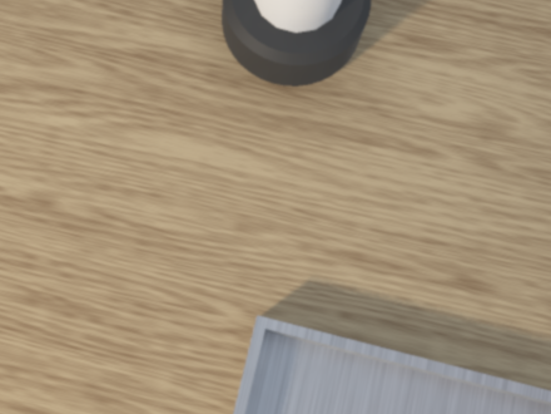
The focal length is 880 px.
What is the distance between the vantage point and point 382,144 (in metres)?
0.423

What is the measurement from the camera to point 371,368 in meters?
0.397

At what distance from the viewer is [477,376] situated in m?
0.386

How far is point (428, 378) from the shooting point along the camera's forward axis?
39.7cm

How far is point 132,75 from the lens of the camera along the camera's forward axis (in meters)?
0.422

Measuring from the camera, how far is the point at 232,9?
0.396 meters
